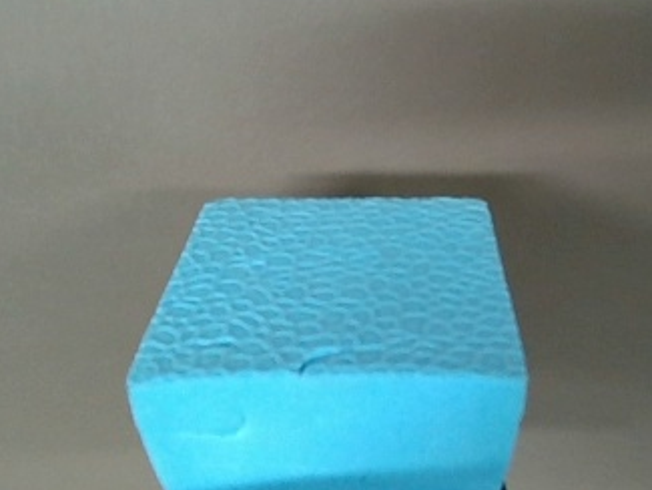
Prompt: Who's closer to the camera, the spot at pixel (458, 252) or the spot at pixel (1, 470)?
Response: spot at pixel (458, 252)

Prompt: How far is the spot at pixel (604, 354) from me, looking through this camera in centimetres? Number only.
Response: 22.1

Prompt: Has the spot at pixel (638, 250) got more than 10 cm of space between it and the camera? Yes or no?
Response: Yes

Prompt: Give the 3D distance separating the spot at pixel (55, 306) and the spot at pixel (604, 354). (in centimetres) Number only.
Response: 16.6

